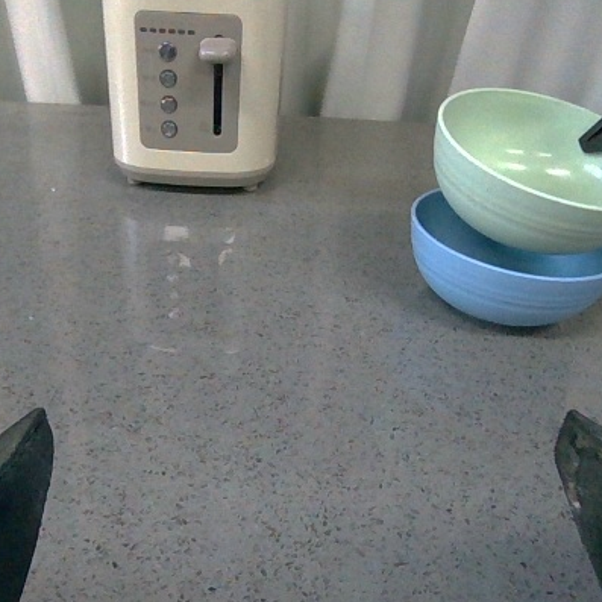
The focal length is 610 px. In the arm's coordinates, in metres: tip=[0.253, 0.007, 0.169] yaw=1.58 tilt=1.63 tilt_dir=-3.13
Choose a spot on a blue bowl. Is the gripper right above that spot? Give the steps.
Blue bowl: pixel (510, 287)
Going straight down, the gripper lands: below the image
Error right in the image: about 0.145 m
Error up in the image: about 0.229 m
Image right, in the arm's axes = (cos(yaw), sin(yaw)) = (cos(1.58), sin(1.58)) = (-0.009, 1.000)
Image up, in the arm's axes = (-sin(yaw), cos(yaw)) = (-1.000, -0.009)
Move = error right * image right + error up * image up = 0.145 * (-0.009, 1.000) + 0.229 * (-1.000, -0.009) = (-0.230, 0.143) m
Goal = tip + move = (0.253, 0.007) + (-0.230, 0.143) = (0.023, 0.150) m
Distance to move = sqrt((-0.230)^2 + 0.143^2) = 0.271 m
Lined up (within 0.02 m)? 0.271 >= 0.02, so no
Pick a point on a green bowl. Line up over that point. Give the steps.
Green bowl: pixel (564, 213)
Going straight down, the gripper lands: below the image
Error right in the image: about 0.166 m
Error up in the image: about 0.230 m
Image right, in the arm's axes = (cos(yaw), sin(yaw)) = (cos(1.58), sin(1.58)) = (-0.009, 1.000)
Image up, in the arm's axes = (-sin(yaw), cos(yaw)) = (-1.000, -0.009)
Move = error right * image right + error up * image up = 0.166 * (-0.009, 1.000) + 0.230 * (-1.000, -0.009) = (-0.231, 0.164) m
Goal = tip + move = (0.253, 0.007) + (-0.231, 0.164) = (0.022, 0.171) m
Distance to move = sqrt((-0.231)^2 + 0.164^2) = 0.283 m
Already lined up (within 0.02 m)? 0.283 >= 0.02, so no
